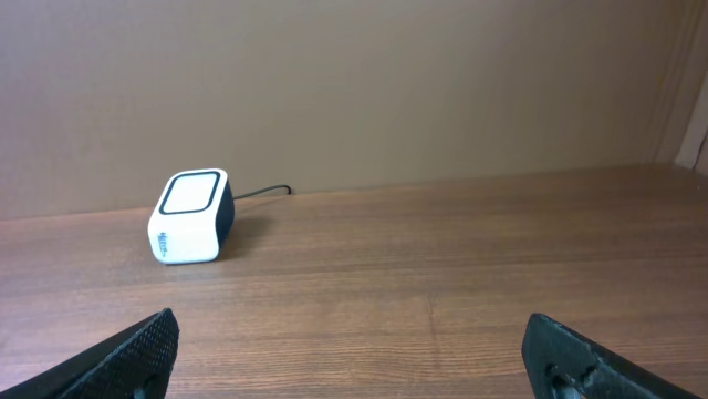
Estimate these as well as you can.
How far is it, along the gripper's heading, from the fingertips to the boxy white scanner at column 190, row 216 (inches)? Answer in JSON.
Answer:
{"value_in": 13}
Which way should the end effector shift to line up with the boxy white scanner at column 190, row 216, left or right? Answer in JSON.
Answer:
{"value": "left"}
